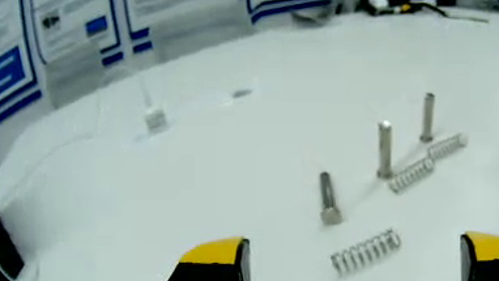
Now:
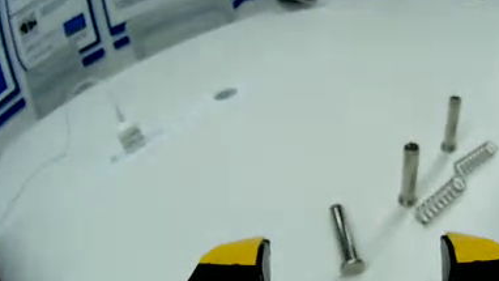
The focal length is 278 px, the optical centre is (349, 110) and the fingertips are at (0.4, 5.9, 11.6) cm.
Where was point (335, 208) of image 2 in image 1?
[323, 175]
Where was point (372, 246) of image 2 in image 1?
[351, 205]
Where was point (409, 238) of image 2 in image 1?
[382, 201]
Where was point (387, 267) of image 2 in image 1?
[360, 219]
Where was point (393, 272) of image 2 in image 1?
[365, 223]
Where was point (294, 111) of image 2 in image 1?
[299, 108]
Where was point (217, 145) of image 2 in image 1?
[230, 131]
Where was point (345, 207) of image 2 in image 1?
[331, 174]
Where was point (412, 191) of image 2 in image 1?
[387, 166]
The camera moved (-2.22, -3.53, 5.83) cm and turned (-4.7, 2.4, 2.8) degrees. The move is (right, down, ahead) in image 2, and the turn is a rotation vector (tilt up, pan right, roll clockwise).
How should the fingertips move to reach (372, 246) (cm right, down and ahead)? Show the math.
Match in image 1: (351, 205)
Lens distortion: too large to triangulate
Depth by eye ~ 18.4 cm
Right of the camera ~ 1.7 cm
Down from the camera ~ 9.9 cm
From the fingertips = (right, down, depth) - fingertips = (1.7, 9.9, 18.4) - (0.4, 5.9, 11.6) = (1.3, 4.0, 6.8) cm
Between the fingers? no
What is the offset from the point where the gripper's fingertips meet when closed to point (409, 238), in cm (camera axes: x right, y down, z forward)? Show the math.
Match in image 1: (382, 201)
Lens distortion: too large to triangulate
Depth by eye ~ 18.7 cm
Right of the camera ~ 4.5 cm
Down from the camera ~ 9.5 cm
From the fingertips = (right, down, depth) - fingertips = (4.5, 9.5, 18.7) - (0.4, 5.9, 11.6) = (4.1, 3.6, 7.1) cm
Between the fingers? no
